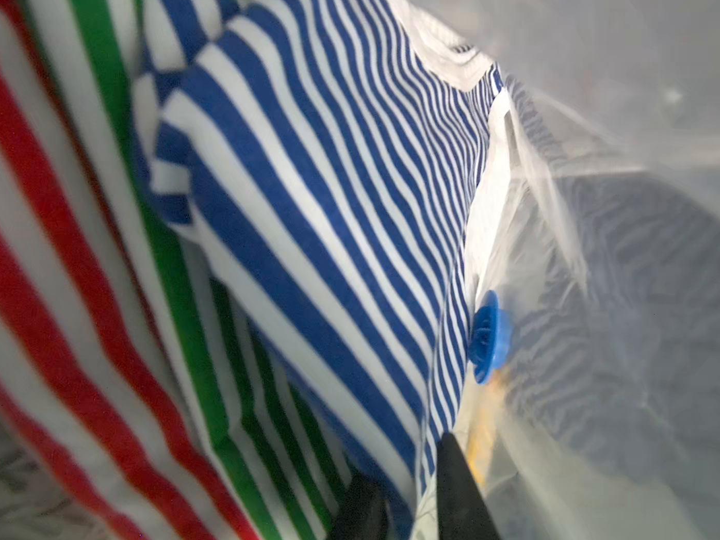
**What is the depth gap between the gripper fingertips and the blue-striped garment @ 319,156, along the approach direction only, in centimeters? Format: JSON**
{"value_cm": 2.5}

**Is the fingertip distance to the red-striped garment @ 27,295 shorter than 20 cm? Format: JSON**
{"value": true}

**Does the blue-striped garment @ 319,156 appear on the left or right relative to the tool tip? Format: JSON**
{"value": "left"}

